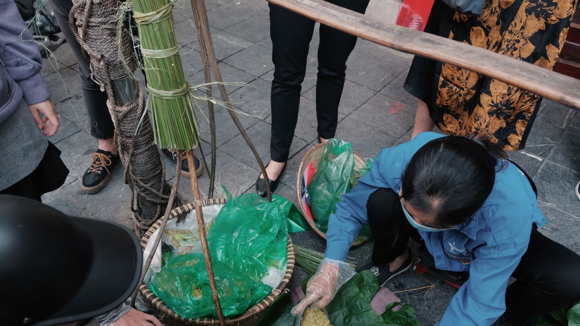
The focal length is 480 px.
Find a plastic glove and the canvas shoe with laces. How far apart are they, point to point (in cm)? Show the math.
Plastic glove: pixel (324, 285), depth ≈ 137.2 cm
Canvas shoe with laces: pixel (99, 171), depth ≈ 192.6 cm
Offset across the image ≈ 96.5 cm
Depth offset = 192.6 − 137.2 = 55.4 cm
Straight-line distance = √(offset across the image² + depth offset²) = √(96.5² + 55.4²) = 111.3 cm
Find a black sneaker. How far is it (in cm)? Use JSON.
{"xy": [385, 269], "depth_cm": 168.8}
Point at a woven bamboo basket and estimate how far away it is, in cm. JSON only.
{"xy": [207, 322], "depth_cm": 132.2}
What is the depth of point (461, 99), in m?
1.68
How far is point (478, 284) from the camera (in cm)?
122.0
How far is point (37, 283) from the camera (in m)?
0.81
